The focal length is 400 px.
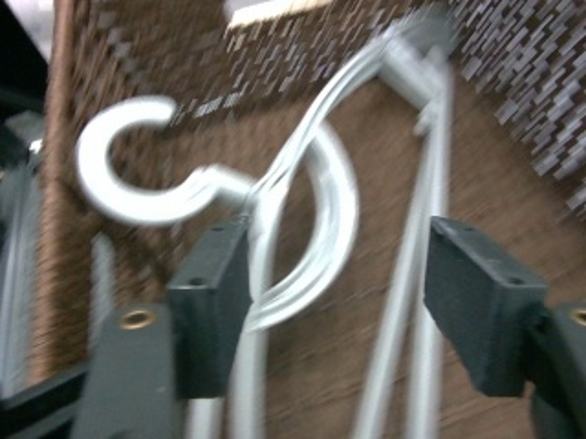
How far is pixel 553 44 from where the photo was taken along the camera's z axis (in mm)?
213

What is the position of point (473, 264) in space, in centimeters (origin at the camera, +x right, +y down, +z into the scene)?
(3.7, 0.9, 7.9)

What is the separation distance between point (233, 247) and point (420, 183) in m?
0.206

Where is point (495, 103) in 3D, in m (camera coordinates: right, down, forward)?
(0.146, -0.084, 0.280)

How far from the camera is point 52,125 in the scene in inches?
6.85

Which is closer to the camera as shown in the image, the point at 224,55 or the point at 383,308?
the point at 383,308

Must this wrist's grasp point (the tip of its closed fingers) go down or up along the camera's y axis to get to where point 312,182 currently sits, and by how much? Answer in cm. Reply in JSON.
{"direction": "up", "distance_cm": 3.3}

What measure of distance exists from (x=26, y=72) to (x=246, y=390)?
1.252 m

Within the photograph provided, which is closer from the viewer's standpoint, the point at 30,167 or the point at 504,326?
the point at 504,326

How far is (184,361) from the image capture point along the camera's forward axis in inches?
2.92

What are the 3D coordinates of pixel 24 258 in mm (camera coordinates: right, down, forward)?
(-703, 104, 1056)

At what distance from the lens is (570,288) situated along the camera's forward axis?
21.8 cm

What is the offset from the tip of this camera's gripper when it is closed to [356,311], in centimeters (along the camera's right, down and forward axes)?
(2.2, 4.7, 11.7)

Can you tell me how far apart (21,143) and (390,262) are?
1339mm

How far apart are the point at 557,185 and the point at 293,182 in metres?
0.169

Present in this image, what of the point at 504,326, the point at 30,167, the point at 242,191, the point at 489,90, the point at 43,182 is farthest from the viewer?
the point at 30,167

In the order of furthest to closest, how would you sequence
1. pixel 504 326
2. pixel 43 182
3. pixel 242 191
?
pixel 242 191, pixel 43 182, pixel 504 326

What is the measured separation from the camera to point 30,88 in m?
1.151

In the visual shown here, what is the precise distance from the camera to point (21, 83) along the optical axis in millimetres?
1126

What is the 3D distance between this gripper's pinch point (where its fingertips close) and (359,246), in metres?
0.141

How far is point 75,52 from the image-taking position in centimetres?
21.2

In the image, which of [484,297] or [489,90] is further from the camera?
[489,90]

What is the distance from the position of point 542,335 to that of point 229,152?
25.7 centimetres

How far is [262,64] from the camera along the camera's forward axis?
298 mm

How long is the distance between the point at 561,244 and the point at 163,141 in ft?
0.925

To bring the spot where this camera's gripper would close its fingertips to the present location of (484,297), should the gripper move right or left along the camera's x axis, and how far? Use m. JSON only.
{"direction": "right", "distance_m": 0.022}

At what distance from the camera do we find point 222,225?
10.2 cm
